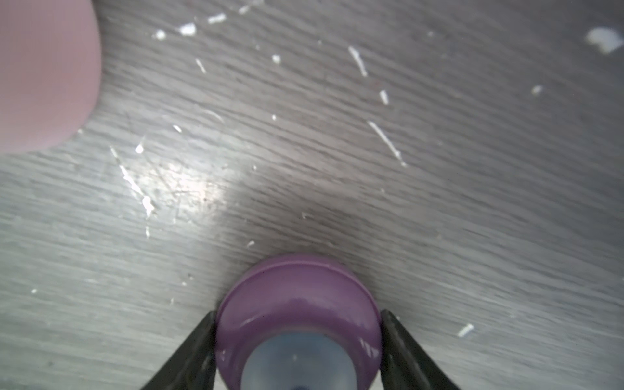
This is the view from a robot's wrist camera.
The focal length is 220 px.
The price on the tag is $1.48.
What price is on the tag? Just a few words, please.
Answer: It is $1.48
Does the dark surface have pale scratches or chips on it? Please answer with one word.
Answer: Yes
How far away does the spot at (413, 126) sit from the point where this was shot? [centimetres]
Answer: approximately 7.4 cm
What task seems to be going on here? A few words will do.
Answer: Gripping a rounded purple object
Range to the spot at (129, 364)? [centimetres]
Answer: approximately 10.4 cm
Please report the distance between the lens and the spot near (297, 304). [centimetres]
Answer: approximately 7.2 cm
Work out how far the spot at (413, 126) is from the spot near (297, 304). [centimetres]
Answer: approximately 6.8 cm
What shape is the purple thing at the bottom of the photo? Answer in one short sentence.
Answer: It looks rounded, with a curved top edge.
